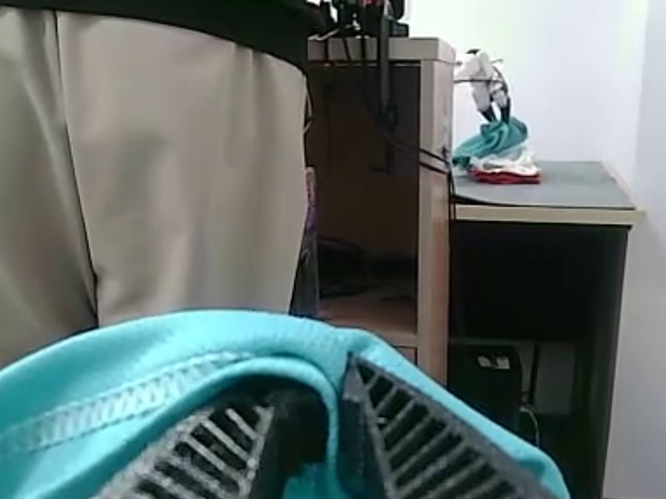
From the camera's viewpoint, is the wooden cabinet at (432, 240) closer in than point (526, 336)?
yes
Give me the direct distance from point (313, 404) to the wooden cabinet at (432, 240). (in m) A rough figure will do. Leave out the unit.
0.53
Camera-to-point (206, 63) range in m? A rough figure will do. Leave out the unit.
0.49
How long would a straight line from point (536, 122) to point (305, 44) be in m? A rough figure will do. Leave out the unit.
0.54
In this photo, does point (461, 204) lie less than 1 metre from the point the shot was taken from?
yes
